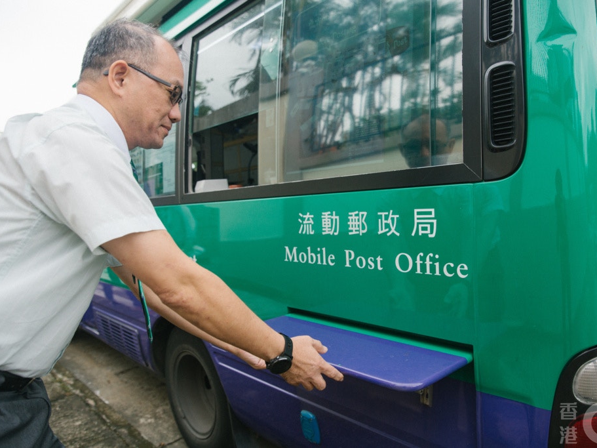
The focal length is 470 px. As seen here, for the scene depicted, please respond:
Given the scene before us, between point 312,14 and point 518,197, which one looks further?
point 312,14

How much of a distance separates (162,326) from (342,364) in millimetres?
1771

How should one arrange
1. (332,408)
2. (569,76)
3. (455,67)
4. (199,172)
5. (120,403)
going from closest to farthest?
(569,76), (455,67), (332,408), (199,172), (120,403)

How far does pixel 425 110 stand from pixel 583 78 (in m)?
0.48

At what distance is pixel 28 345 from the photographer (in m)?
1.16

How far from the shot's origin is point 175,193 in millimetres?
2807

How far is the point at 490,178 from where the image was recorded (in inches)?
51.5

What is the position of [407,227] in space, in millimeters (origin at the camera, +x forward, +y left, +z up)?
(1501, -353, -11)

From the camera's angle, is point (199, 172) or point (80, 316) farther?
point (199, 172)

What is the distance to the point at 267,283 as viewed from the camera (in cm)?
209

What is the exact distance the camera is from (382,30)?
1.70 metres

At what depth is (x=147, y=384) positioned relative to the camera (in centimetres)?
389

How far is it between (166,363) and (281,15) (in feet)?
6.92

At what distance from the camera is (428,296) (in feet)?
4.80

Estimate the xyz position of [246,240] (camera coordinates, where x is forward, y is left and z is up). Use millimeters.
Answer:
(2181, 244, -76)

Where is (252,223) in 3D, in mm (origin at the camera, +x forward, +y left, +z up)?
(2141, 209, 3)

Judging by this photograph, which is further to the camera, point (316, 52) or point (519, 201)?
point (316, 52)

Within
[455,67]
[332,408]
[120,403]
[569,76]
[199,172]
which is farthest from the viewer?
[120,403]

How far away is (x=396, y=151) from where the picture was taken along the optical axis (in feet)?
5.34

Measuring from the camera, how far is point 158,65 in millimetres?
1382

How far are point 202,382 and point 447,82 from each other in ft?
7.52

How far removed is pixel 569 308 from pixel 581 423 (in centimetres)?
30

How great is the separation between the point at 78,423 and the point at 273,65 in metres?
2.77
